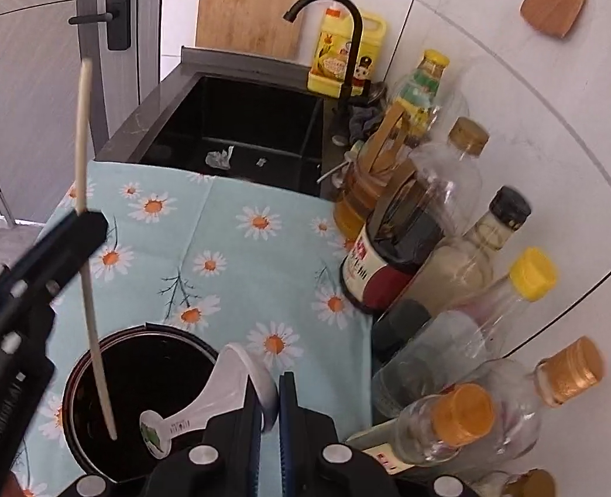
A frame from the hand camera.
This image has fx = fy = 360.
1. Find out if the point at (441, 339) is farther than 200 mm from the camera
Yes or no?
Yes.
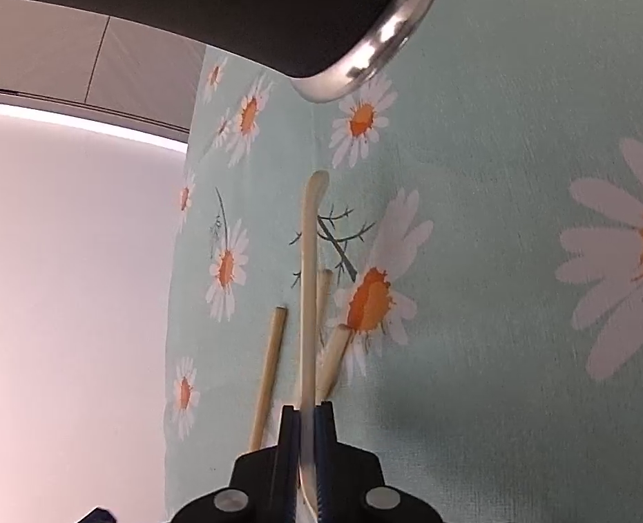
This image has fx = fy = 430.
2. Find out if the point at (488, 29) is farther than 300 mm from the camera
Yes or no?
No.
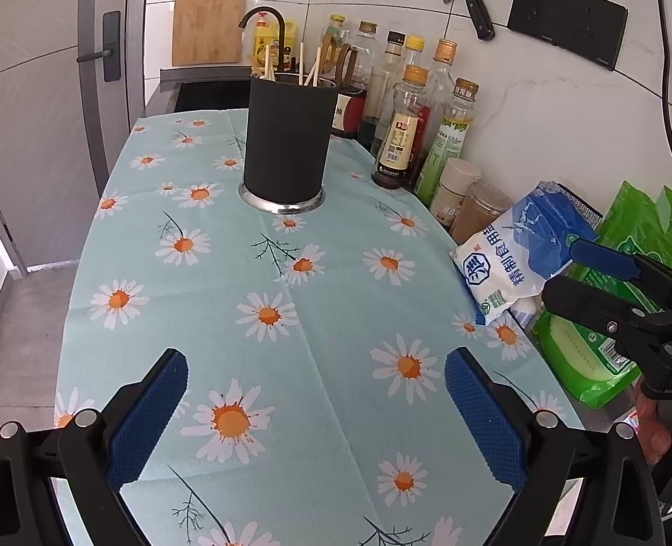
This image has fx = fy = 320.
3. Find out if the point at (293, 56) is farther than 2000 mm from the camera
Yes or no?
No.
